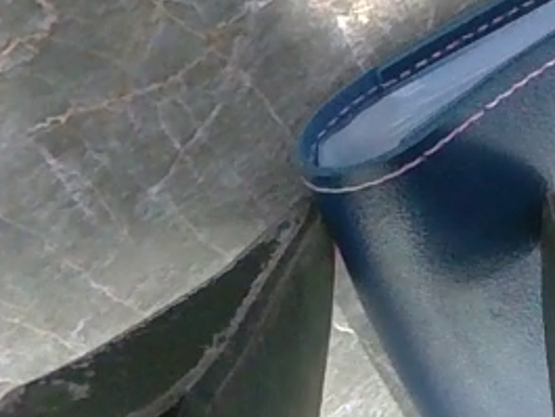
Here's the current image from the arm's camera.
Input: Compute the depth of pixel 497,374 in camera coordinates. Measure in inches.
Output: 6.1
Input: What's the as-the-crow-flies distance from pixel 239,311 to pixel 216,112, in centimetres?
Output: 5.0
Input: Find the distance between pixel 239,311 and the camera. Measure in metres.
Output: 0.100
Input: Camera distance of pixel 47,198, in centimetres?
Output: 14.2
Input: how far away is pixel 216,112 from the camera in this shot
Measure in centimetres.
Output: 14.2
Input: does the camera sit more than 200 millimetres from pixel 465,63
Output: No
